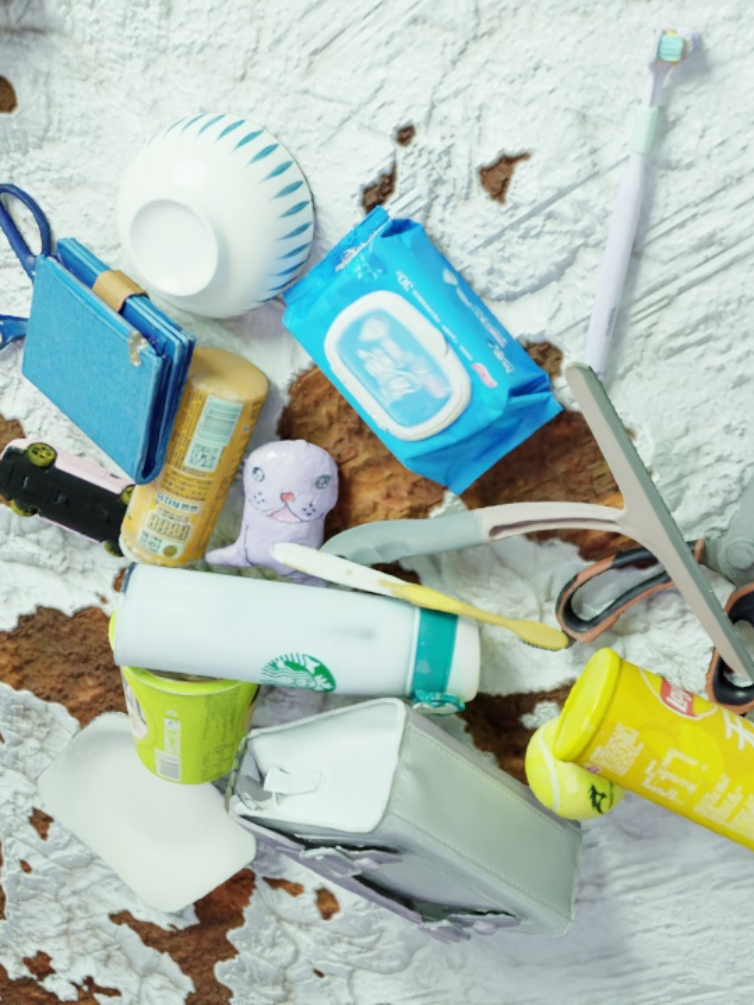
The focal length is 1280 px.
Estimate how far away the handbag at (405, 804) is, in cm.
82.4
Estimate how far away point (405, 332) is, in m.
0.693
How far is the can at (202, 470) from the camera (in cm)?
81.3
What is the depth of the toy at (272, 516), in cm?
81.6
